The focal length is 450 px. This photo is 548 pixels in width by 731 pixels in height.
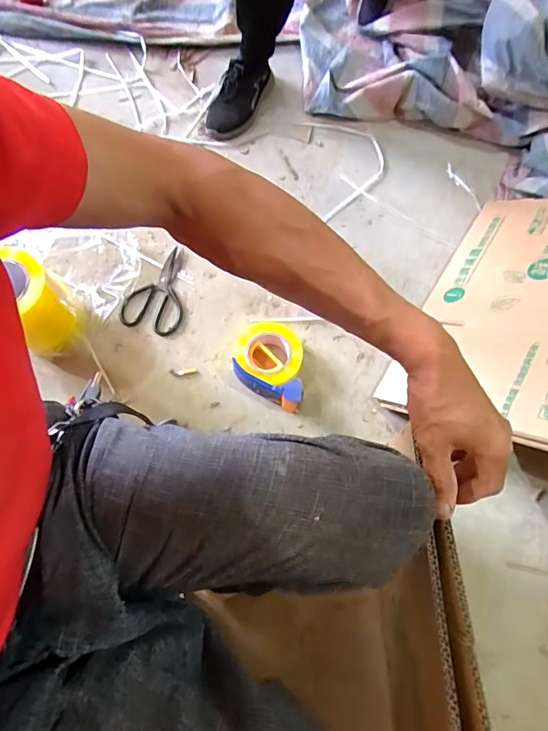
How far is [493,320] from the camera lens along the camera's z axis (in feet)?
2.790

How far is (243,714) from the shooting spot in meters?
0.394

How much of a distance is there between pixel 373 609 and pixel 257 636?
0.201 meters

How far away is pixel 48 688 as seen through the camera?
13.84 inches

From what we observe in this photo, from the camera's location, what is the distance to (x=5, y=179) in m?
0.254

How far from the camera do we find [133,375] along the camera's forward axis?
91.2 centimetres

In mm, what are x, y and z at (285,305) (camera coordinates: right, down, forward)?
(23, -123, 918)

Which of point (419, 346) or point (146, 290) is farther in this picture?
point (146, 290)

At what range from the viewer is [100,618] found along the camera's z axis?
1.206 feet

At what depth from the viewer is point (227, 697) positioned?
406 mm

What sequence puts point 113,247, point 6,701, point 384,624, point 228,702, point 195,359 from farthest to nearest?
1. point 113,247
2. point 195,359
3. point 384,624
4. point 228,702
5. point 6,701

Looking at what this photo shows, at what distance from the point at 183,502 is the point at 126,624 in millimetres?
109

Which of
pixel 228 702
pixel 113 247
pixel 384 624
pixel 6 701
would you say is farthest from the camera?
pixel 113 247

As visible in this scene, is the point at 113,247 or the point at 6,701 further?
the point at 113,247

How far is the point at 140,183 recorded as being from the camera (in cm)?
34.1

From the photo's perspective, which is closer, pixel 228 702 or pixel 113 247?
pixel 228 702

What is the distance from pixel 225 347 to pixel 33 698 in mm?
639

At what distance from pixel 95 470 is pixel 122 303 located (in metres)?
0.612

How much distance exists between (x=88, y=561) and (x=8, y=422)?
150 mm

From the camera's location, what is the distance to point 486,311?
0.846 m

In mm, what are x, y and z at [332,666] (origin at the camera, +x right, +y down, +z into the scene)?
(95, 483, 724)

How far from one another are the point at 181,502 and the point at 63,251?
81.2cm

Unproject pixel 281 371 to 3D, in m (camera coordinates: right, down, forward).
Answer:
(0.014, 0.012, 0.827)
